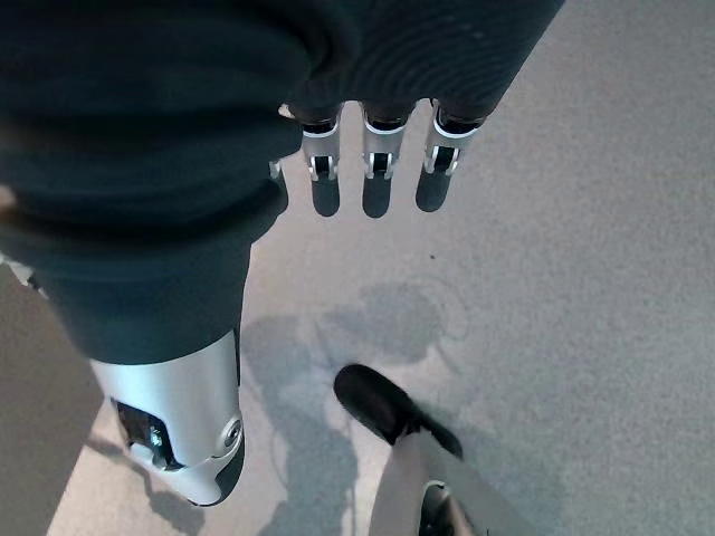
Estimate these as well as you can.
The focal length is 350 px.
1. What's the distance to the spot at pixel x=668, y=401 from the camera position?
45.2 centimetres
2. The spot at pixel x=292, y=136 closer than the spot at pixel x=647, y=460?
yes
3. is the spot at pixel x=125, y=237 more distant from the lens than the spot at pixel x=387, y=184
no
